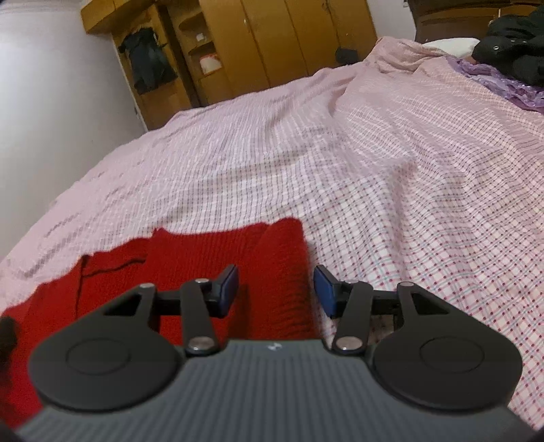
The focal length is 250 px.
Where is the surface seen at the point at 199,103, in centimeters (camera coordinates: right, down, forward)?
(-98.1, -136.9, 295.4)

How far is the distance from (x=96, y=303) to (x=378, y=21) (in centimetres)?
285.7

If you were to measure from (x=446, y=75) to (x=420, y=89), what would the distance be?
128mm

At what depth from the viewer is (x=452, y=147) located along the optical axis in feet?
0.778

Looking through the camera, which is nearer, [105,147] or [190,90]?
[105,147]

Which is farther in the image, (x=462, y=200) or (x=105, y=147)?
(x=105, y=147)

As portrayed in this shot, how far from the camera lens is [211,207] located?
0.296 m

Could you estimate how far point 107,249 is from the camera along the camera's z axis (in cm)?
28.7

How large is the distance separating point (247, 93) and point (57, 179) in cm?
206.5

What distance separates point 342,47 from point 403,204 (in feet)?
8.580

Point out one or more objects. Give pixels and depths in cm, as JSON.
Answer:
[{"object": "red knit garment", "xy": [210, 259], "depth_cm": 21.1}]

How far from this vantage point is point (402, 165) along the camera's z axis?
9.33 inches

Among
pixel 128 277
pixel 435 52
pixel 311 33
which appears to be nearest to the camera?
pixel 128 277

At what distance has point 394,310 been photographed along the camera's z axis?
84mm

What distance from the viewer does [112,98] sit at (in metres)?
2.481

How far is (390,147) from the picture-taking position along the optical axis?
28.6 cm

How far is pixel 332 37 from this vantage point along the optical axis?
6.848 ft

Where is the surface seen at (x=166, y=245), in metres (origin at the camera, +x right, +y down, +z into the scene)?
(-0.114, 0.036, 0.247)
